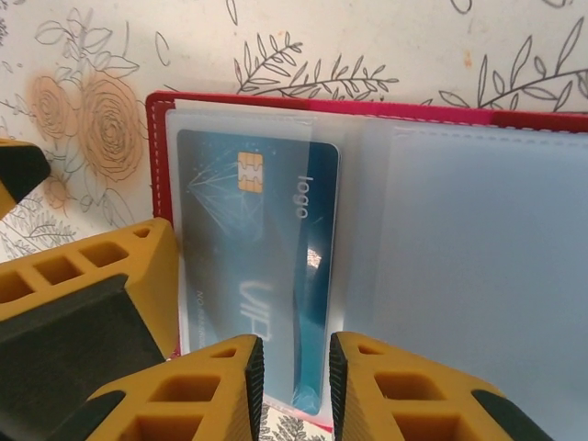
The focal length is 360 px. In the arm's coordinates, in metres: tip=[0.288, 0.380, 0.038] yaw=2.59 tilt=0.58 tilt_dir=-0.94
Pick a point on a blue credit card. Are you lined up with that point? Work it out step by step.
Blue credit card: at (258, 197)
Where the gripper would land: (321, 327)
Error right in the picture ≈ -0.019 m
Error up in the picture ≈ 0.038 m
Picture right, in the arm's axes = (cos(yaw), sin(yaw)) = (cos(2.59), sin(2.59)) = (-0.852, 0.524)
Picture up, in the arm's axes = (-sin(yaw), cos(yaw)) = (-0.524, -0.852)
Move = error right · picture right + error up · picture up = -0.019 · (-0.852, 0.524) + 0.038 · (-0.524, -0.852) = (-0.004, -0.042) m
Target = tip + move = (0.288, 0.380) + (-0.004, -0.042) = (0.284, 0.338) m
Length of the move = √((-0.004)² + (-0.042)²) = 0.042 m
Lined up (within 0.02 m)? 0.042 ≥ 0.02, so no
